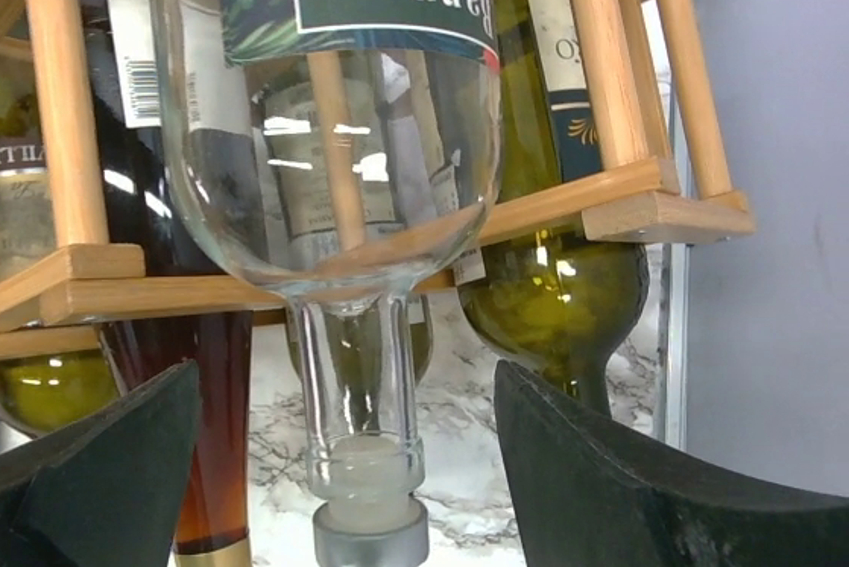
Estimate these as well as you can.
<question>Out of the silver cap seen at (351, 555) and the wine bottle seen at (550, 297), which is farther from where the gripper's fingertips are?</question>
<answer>wine bottle</answer>
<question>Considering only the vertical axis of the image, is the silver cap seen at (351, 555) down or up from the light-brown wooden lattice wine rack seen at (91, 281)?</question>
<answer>down</answer>
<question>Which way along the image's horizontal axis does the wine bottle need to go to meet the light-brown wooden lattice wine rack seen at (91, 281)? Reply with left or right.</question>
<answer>left</answer>
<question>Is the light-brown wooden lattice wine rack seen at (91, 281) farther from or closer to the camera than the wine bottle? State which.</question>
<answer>closer</answer>
